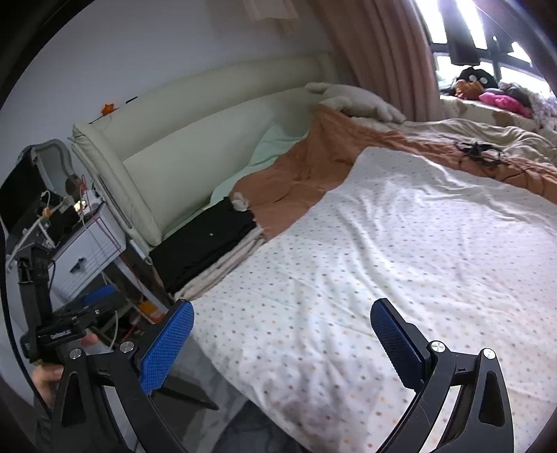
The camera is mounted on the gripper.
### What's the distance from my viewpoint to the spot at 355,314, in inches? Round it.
approximately 13 inches

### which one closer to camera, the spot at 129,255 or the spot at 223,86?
the spot at 129,255

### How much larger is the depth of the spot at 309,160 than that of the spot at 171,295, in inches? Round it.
approximately 16 inches

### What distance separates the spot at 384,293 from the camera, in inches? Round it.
approximately 14 inches

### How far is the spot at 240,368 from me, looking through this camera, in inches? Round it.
approximately 12 inches

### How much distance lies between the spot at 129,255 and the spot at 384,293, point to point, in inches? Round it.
approximately 37 inches

